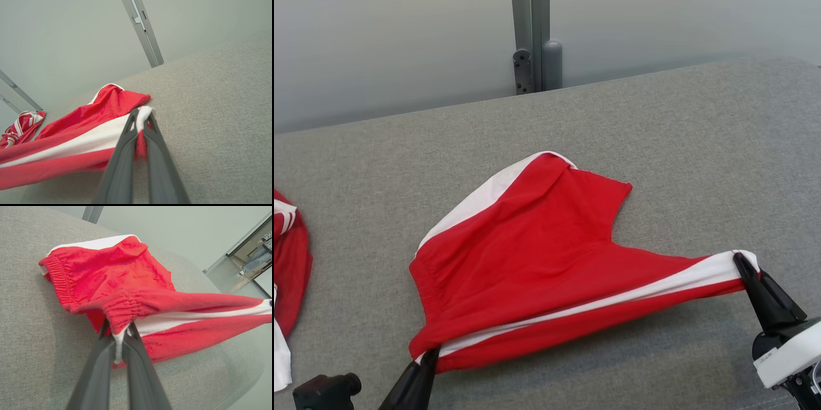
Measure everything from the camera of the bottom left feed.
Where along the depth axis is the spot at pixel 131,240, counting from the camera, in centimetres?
31.4 centimetres
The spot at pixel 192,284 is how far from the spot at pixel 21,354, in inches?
17.9 inches
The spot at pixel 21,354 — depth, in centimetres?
13.5 centimetres
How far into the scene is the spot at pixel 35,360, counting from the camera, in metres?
0.140 metres
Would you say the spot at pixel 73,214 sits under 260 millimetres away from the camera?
no
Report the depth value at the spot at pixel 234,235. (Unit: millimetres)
1109 millimetres
